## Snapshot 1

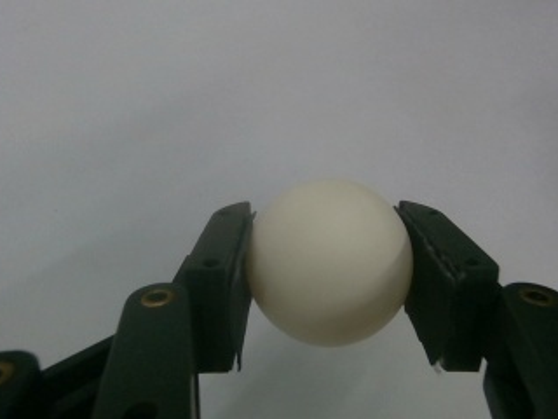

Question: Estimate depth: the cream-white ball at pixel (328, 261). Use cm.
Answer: 7.3cm

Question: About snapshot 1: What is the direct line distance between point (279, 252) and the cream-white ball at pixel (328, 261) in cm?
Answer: 1.1cm

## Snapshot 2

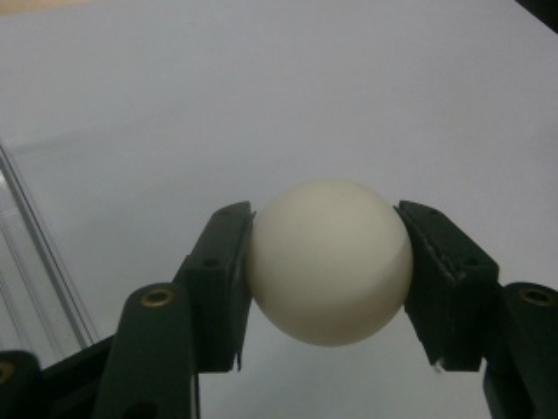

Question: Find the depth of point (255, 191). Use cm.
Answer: 24.7cm

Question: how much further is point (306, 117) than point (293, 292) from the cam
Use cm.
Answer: 21.0cm

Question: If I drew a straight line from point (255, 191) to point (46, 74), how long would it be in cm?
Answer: 16.3cm

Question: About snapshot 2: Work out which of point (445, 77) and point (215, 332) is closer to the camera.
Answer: point (215, 332)

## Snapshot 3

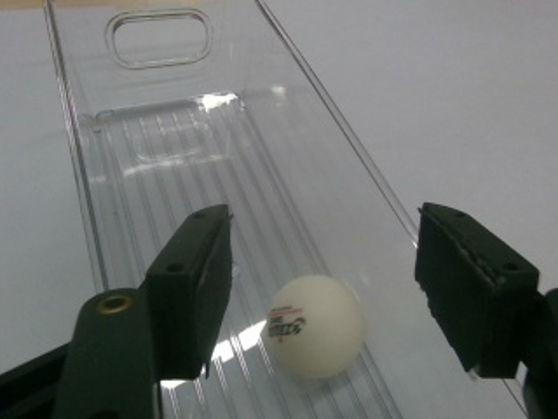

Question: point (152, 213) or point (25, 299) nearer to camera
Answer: point (25, 299)

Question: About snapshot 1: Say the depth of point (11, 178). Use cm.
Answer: 17.1cm

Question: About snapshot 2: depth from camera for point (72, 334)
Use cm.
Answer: 18.4cm

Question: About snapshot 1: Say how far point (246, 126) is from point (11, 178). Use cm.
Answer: 11.5cm

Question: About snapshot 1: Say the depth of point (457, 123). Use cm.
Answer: 25.0cm

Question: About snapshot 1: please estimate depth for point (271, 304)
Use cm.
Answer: 8.3cm

